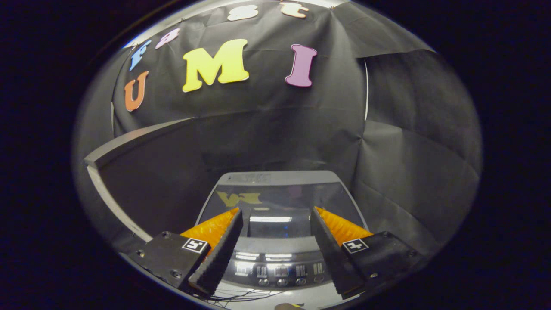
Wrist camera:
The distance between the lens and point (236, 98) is 59.4 centimeters.
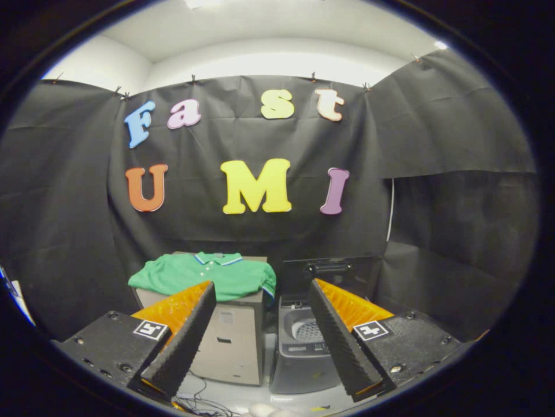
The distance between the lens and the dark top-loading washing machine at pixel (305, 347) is 41.3 centimeters.
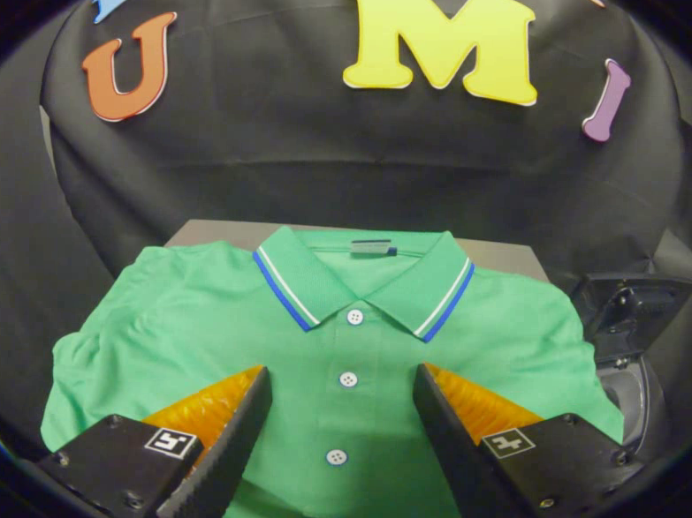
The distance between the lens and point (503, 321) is 16.4 centimeters.
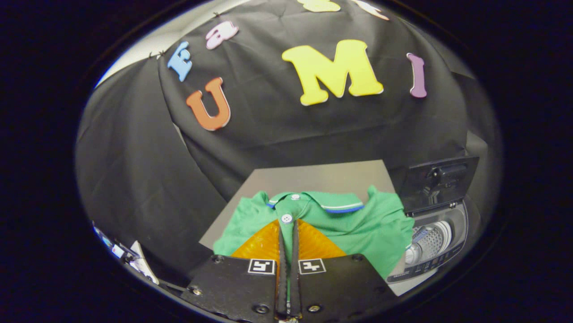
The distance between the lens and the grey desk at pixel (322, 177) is 35.2 centimeters.
